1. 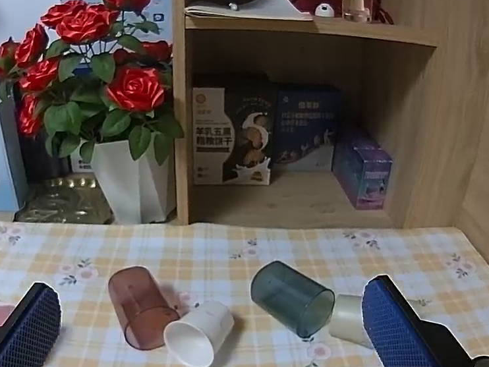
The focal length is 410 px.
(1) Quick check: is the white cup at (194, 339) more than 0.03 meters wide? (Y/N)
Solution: Y
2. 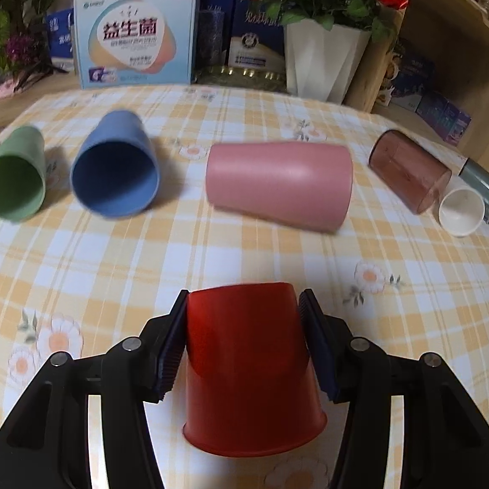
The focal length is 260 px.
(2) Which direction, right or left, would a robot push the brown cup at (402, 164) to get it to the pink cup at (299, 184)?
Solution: left
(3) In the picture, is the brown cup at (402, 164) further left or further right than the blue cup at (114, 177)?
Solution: right
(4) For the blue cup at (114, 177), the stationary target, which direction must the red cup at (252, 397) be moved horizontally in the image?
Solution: left
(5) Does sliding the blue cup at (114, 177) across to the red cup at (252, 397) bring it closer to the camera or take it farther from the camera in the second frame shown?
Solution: closer
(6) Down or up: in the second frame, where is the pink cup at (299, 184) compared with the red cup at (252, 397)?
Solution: up
